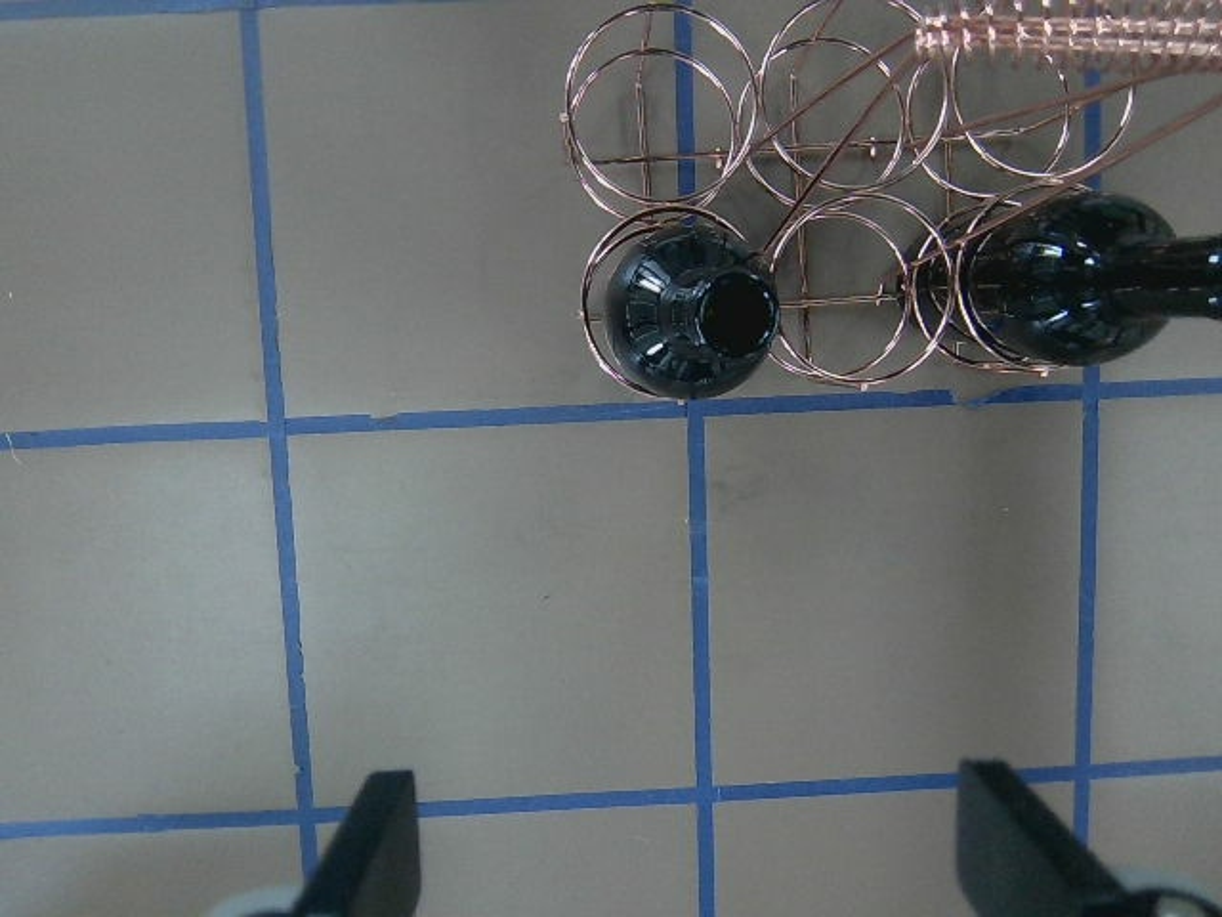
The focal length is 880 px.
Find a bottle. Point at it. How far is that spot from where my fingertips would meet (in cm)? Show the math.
Where the fingertips would meet: at (682, 785), depth ≈ 16.0 cm
Bottle: at (694, 306), depth ≈ 26.7 cm
Forward = object depth - fingertip depth = 26.7 - 16.0 = 10.7 cm
Right of the fingertips ≈ 1.1 cm
Down from the fingertips ≈ -10.4 cm
Distance = √(forward² + right² + down²) = √(10.7² + 1.1² + (-10.4)²) = 15.0 cm
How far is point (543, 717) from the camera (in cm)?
53.8
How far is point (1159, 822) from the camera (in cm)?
55.8
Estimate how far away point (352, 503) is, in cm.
52.1
